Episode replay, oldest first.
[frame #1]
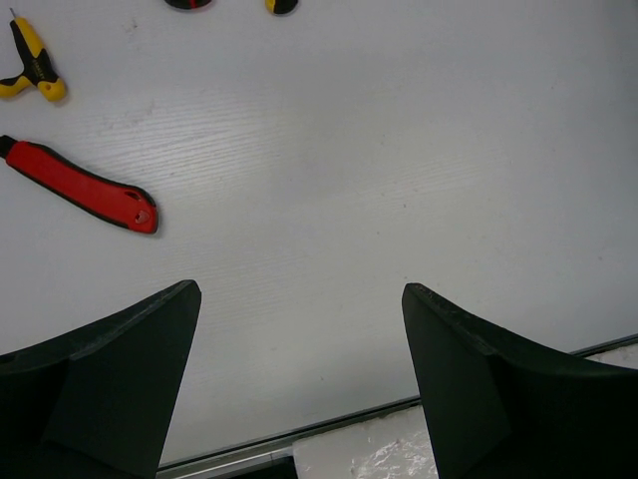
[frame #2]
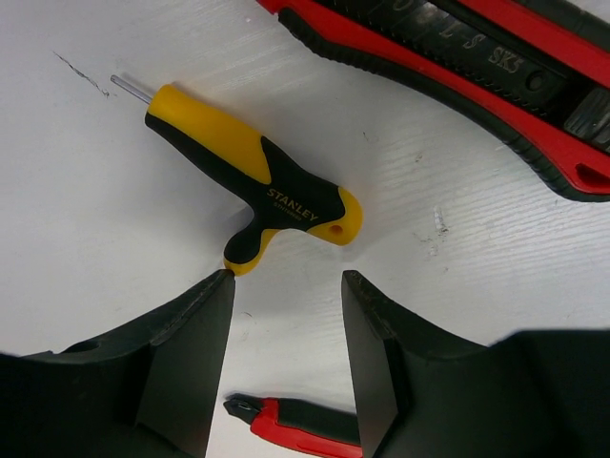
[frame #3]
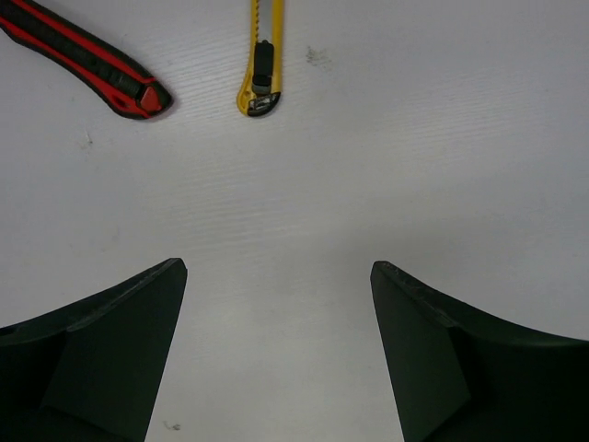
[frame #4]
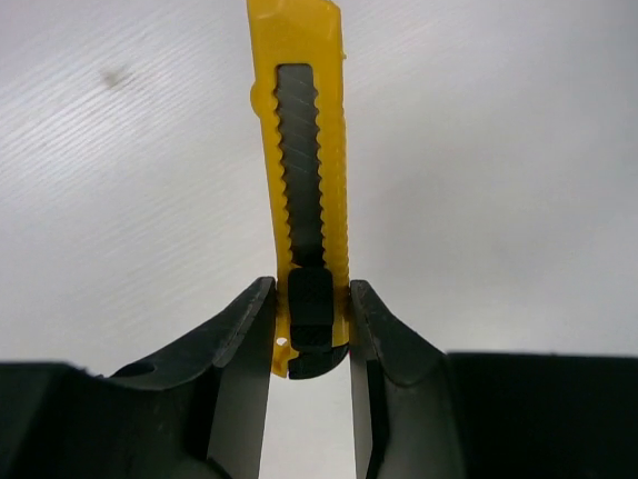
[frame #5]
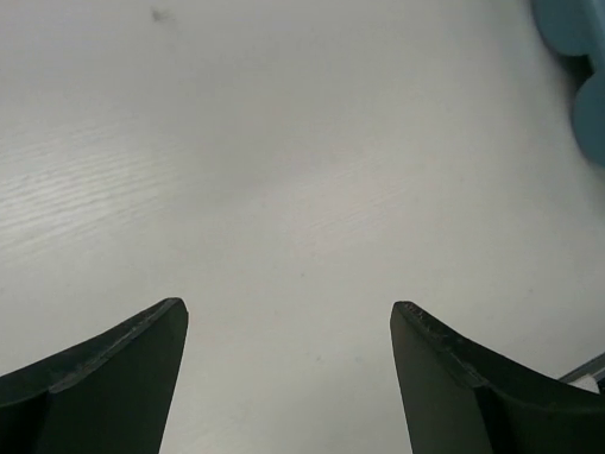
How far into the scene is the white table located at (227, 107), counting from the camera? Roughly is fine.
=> ~40 centimetres
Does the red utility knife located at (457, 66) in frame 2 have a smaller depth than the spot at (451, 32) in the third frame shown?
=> yes
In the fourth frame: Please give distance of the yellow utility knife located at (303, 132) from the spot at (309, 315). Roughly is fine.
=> ~6 centimetres
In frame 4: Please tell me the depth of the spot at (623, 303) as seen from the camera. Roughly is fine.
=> ~34 centimetres
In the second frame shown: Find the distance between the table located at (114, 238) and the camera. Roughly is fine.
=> ~15 centimetres
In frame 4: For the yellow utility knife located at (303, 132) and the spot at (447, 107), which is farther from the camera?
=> the spot at (447, 107)
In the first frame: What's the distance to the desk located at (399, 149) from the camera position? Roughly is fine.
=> ~40 centimetres
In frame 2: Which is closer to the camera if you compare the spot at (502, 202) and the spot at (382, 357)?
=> the spot at (382, 357)
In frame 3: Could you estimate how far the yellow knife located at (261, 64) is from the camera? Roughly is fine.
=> ~26 centimetres
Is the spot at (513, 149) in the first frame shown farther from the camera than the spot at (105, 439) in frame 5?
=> yes
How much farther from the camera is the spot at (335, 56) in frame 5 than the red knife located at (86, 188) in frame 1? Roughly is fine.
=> 9 centimetres
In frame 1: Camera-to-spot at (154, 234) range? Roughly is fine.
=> ~36 centimetres
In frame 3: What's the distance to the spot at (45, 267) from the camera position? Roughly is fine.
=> ~31 centimetres
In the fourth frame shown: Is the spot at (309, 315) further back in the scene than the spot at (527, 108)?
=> no
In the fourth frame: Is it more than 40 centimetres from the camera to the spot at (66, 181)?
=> no
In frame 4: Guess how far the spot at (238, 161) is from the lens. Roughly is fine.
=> ~27 centimetres
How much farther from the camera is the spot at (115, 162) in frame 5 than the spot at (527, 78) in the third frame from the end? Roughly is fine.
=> 10 centimetres
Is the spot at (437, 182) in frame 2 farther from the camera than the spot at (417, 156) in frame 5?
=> no
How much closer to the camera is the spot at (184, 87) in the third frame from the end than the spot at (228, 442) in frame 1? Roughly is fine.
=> 9 centimetres
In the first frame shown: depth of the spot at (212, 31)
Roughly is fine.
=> ~37 centimetres
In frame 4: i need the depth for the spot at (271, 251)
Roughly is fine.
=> ~29 centimetres
